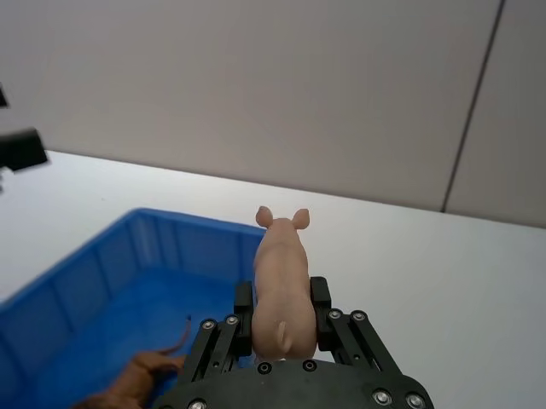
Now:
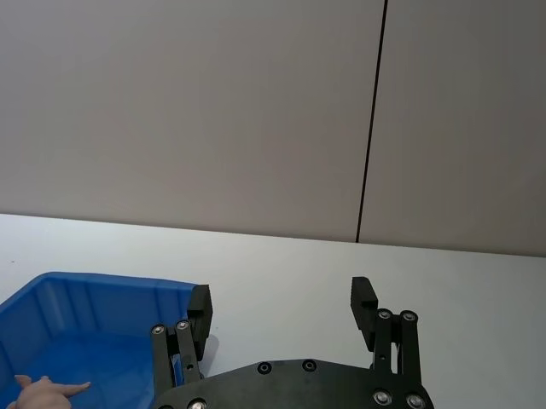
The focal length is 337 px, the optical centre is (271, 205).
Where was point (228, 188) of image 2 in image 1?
[308, 144]
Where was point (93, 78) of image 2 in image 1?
[183, 23]
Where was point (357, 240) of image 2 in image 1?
[442, 210]
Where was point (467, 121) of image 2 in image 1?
out of view
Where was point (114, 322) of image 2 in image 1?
[196, 262]
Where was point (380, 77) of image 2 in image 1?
[503, 21]
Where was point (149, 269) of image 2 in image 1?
[226, 218]
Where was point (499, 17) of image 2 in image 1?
out of view
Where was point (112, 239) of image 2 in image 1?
[190, 186]
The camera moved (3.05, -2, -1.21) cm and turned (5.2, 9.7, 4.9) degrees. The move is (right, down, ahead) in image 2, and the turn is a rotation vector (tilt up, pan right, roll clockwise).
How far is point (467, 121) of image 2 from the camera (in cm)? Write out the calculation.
Match in image 1: out of view, so can't triangulate
Estimated depth ≈ 43.9 cm
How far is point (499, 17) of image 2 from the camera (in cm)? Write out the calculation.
Match in image 1: out of view, so can't triangulate
Estimated depth ≈ 38.4 cm
